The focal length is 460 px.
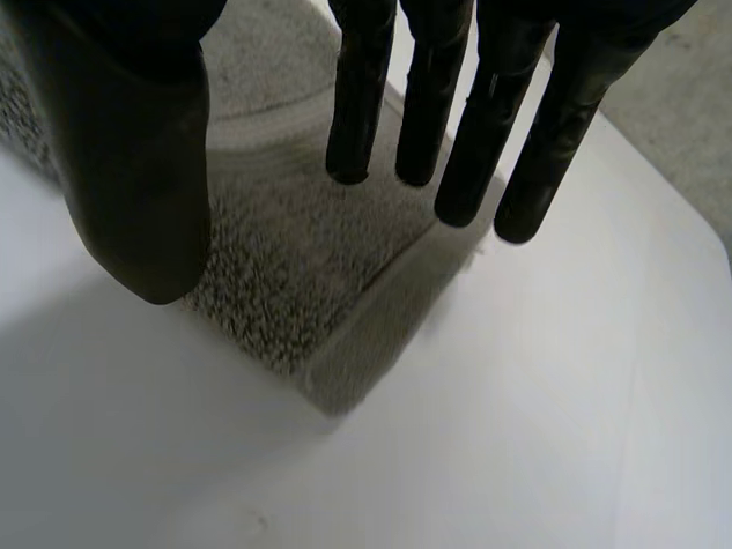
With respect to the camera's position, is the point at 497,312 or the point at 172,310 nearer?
the point at 172,310

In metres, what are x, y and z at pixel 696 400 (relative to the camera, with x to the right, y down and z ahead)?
(0.216, 0.082, 0.298)

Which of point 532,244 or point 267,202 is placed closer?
point 267,202

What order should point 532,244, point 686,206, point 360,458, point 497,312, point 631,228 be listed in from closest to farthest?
1. point 360,458
2. point 497,312
3. point 532,244
4. point 631,228
5. point 686,206

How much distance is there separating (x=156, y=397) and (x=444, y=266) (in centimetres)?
13.6

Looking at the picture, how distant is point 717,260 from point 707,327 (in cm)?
19.5

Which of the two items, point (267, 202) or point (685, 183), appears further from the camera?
point (685, 183)

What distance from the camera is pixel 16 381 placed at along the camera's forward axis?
0.345 feet

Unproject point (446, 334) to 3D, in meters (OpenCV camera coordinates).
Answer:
(0.034, 0.025, 0.192)

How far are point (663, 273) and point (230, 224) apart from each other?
0.371m

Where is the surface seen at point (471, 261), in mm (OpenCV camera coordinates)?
(53, -6, 229)

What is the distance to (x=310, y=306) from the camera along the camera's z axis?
16.1cm

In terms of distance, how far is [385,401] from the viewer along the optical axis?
0.517 feet

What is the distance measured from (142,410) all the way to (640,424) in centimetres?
24.2

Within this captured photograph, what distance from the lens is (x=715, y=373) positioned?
0.342 m

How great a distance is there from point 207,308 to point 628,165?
0.532 meters

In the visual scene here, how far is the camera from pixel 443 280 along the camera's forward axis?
20.8 cm

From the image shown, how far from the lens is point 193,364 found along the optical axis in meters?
0.129

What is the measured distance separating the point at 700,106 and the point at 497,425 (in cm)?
57.1

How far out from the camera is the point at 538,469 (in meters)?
0.181

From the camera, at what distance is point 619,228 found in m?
0.377

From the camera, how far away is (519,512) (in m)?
0.165

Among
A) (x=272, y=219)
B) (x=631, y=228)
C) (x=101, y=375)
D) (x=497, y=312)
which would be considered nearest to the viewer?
(x=101, y=375)
